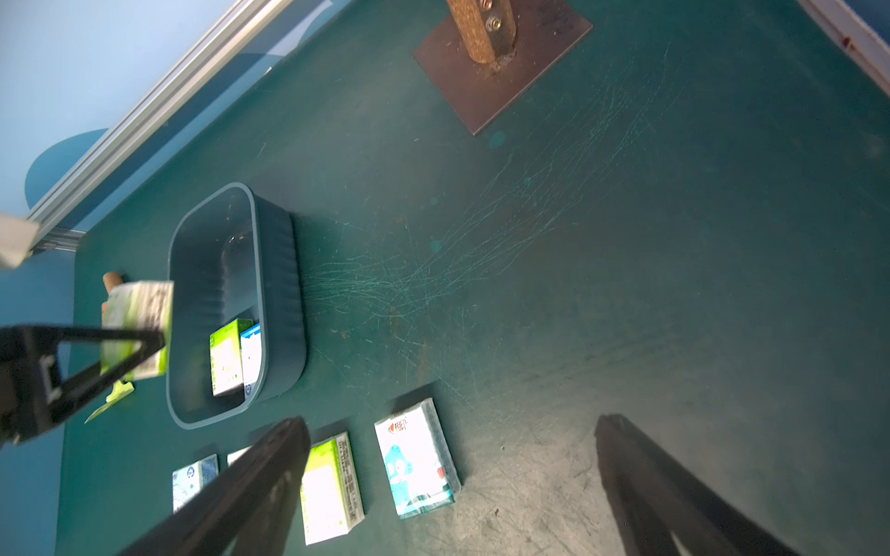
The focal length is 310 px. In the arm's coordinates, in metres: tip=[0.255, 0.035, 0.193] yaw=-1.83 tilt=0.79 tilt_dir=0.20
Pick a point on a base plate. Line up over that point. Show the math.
Base plate: at (503, 76)
Spot straight below the gripper: (537, 380)
Gap right in the picture ≈ -0.018 m
Gap up in the picture ≈ 0.283 m
Picture right, in the arm's axes = (cos(yaw), sin(yaw)) = (cos(-1.83), sin(-1.83)) = (-0.256, -0.967)
Picture up, in the arm's axes = (-sin(yaw), cos(yaw)) = (0.967, -0.256)
Move = gap right * picture right + gap up * picture up = -0.018 * (-0.256, -0.967) + 0.283 * (0.967, -0.256) = (0.278, -0.055) m
Target = tip + move = (0.255, 0.035) + (0.278, -0.055) = (0.533, -0.020) m
Length of the move = sqrt(0.278^2 + (-0.055)^2) = 0.283 m
Lined up before moving (within 0.02 m)? 0.283 >= 0.02, so no
